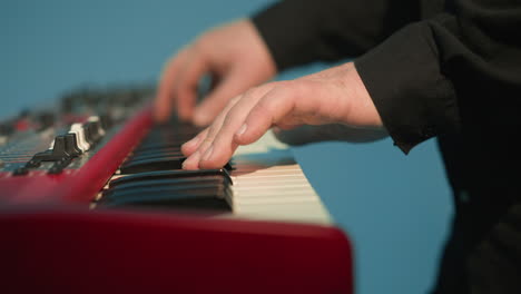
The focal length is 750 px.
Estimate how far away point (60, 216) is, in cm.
43.5
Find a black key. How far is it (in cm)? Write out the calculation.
Location: (168, 183)
Opposite edges: (104, 192), (228, 179)
Size in pixels = sqrt((228 - 104)^2 + (192 - 179)^2) = 125 px
Real size: about 9.1 cm
Distance = focal length * real size / size in pixels = 750 * 9.1 / 125 = 54.6 cm
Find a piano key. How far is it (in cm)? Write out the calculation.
Location: (173, 197)
Opposite edges: (100, 199), (229, 196)
Size in pixels = sqrt((229 - 100)^2 + (199 - 196)^2) = 129 px
Real size: about 8.9 cm
Distance = focal length * real size / size in pixels = 750 * 8.9 / 129 = 51.7 cm
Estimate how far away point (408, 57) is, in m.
0.584
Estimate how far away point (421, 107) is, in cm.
58.6
